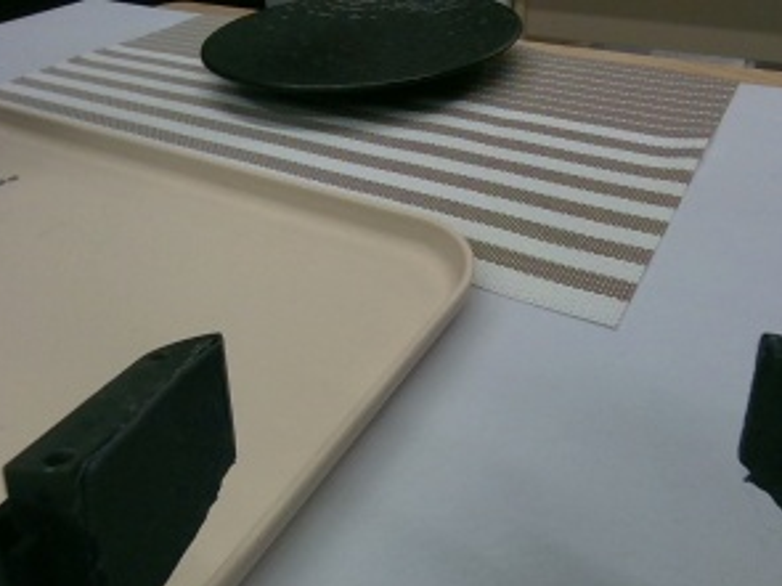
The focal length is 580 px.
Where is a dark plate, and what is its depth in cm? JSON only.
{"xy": [311, 46], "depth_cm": 39.8}
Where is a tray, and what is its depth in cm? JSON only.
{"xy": [78, 245], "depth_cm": 23.7}
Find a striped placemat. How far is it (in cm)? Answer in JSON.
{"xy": [544, 160], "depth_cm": 27.7}
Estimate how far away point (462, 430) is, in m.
0.161
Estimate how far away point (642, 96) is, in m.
0.330
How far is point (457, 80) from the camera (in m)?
0.364
